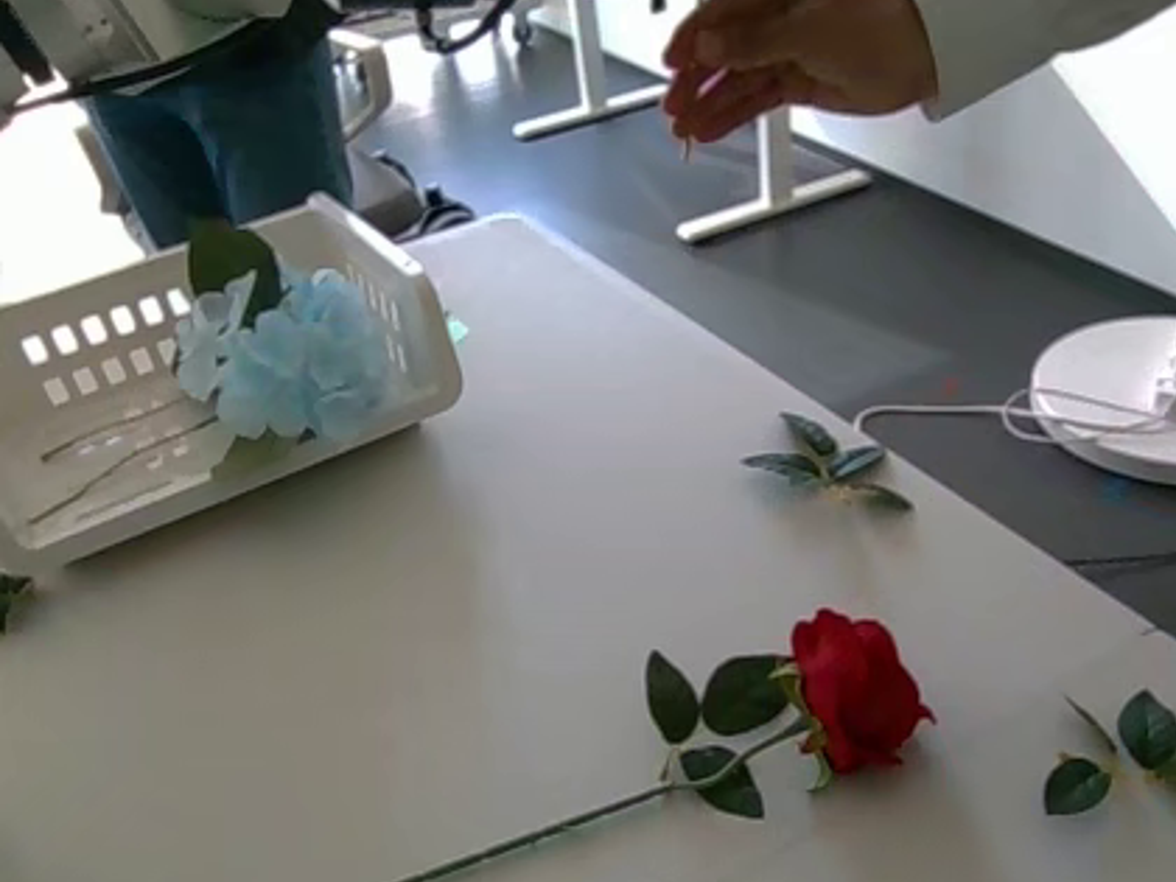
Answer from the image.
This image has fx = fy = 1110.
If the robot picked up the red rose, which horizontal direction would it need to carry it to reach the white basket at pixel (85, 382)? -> left
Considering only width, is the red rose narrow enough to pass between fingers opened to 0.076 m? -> yes
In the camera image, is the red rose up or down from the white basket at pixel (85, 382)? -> down
